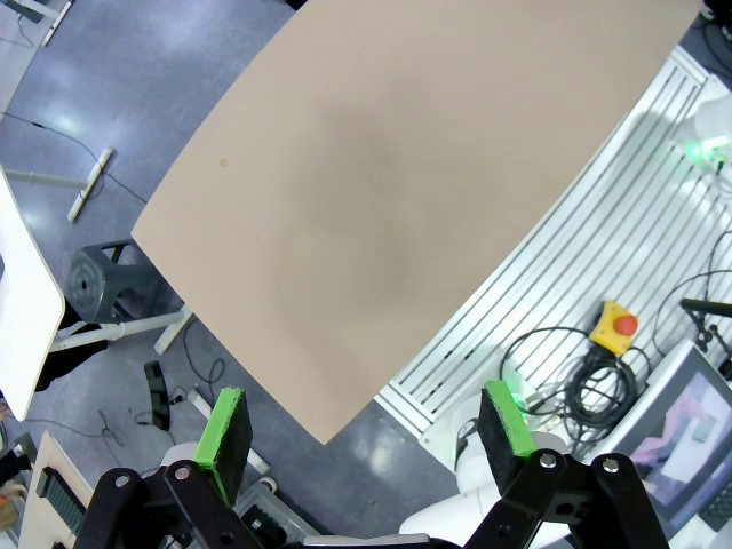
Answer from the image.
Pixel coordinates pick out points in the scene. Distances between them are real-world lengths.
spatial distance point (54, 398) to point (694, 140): 11 ft
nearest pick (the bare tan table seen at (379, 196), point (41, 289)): The bare tan table seen at (379, 196)
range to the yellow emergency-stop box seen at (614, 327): 2 ft
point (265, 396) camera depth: 6 ft
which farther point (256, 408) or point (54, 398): Point (54, 398)
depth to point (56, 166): 7 ft
